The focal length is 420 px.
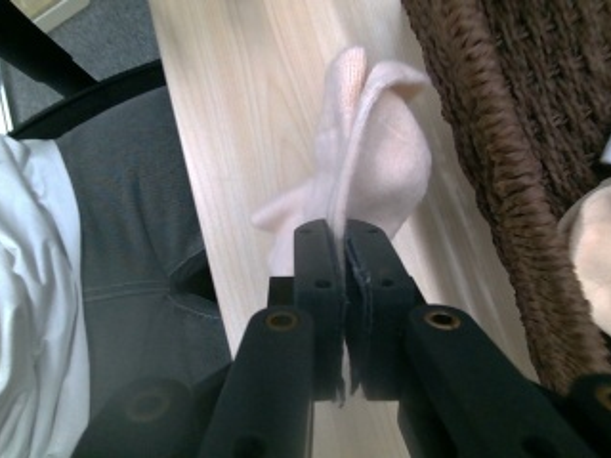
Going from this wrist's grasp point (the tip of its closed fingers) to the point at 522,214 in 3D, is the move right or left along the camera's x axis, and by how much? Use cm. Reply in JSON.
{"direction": "right", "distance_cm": 5.6}

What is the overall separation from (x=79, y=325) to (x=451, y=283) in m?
0.31

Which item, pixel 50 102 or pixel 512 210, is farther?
pixel 50 102

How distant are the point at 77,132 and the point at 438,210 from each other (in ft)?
1.17

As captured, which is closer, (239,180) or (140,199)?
(239,180)

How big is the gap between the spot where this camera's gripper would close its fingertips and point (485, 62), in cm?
7.2

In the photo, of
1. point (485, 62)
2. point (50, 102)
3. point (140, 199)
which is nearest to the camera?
point (485, 62)

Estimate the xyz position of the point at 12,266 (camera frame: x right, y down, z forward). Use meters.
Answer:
(-0.227, 0.029, 0.315)

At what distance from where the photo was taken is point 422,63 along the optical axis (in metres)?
0.24

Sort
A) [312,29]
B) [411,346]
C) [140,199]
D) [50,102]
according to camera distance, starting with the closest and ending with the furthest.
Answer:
[411,346], [312,29], [140,199], [50,102]

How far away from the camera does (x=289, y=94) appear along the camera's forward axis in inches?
10.29

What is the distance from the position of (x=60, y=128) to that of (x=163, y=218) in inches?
10.33

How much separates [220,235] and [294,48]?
0.13m

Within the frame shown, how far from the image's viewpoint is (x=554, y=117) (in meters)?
0.21

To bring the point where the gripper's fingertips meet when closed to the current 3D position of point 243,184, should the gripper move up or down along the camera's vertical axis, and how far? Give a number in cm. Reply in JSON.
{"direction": "up", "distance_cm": 3.5}

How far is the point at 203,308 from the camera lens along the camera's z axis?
39.7 cm

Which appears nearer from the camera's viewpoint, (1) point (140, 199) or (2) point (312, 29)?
(2) point (312, 29)

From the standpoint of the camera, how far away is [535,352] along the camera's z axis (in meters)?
0.19

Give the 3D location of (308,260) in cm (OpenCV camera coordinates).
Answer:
(0.1, 0.7, 9.2)

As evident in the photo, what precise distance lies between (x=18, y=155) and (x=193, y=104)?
0.747 ft

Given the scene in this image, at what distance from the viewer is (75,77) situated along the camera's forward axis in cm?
53.7

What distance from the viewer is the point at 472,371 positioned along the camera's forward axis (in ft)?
0.19

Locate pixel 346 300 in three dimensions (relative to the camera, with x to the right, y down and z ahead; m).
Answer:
(0.009, 0.015, 0.089)

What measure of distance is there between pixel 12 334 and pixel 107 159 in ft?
0.55

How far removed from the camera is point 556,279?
11.6 centimetres

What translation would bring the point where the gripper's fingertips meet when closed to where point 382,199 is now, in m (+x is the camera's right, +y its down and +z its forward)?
(0.018, -0.016, 0.024)

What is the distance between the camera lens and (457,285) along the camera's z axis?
0.23 m
